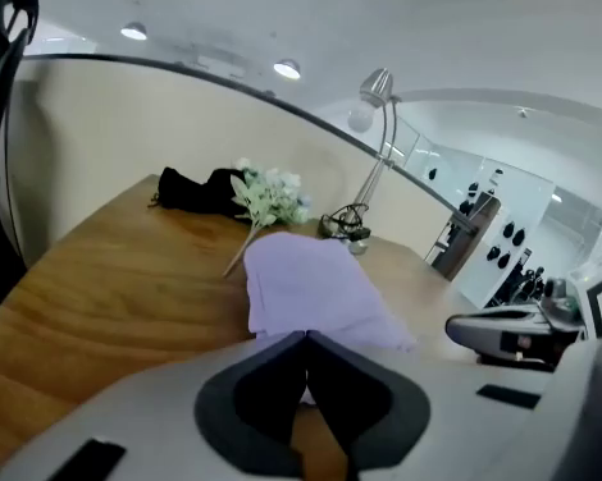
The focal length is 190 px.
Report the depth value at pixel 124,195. I'd say 28.4 centimetres.
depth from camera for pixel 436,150 337.2 centimetres, roughly.
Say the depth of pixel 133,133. Maybe 34.6 centimetres.
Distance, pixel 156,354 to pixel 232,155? Straight line: 45.6 centimetres.
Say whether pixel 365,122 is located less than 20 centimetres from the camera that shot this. no
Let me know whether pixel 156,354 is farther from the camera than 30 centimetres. no
